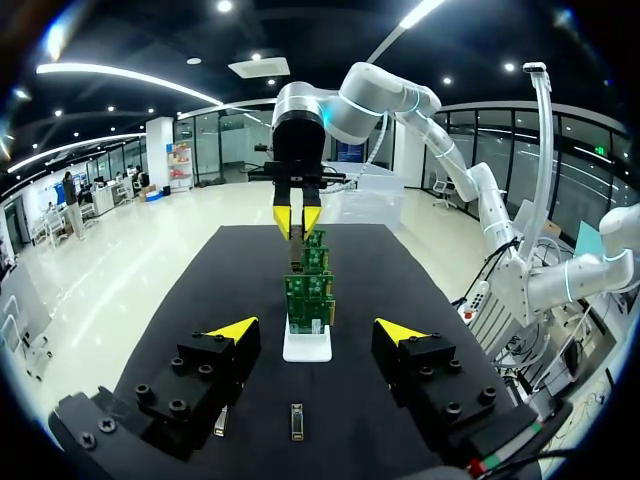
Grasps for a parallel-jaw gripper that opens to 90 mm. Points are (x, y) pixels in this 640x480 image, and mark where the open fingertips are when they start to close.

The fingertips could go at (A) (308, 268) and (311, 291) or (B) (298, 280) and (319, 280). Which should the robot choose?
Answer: A

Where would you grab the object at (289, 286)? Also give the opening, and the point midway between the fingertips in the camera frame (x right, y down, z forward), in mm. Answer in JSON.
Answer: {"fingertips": [[277, 283], [339, 278]], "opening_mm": 82, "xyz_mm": [-17, 50, 275]}

